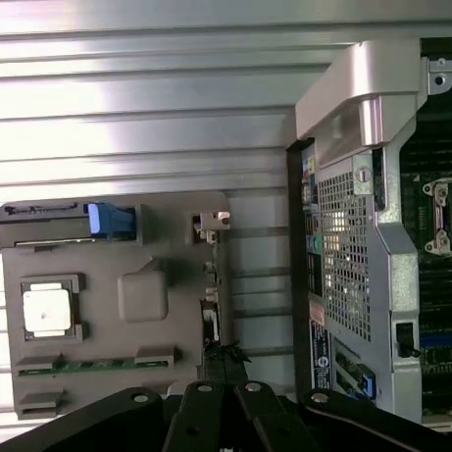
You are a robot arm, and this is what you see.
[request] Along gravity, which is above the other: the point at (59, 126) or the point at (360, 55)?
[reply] the point at (360, 55)
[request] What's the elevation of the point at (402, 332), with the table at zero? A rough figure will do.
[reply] 17 cm
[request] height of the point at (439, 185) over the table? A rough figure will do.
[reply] 2 cm
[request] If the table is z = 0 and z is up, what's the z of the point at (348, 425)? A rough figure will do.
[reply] 29 cm
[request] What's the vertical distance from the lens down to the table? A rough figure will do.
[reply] 38 cm
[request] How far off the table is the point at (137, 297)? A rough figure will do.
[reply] 15 cm
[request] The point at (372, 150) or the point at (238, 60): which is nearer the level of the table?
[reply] the point at (238, 60)
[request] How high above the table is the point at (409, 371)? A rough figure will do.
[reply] 17 cm
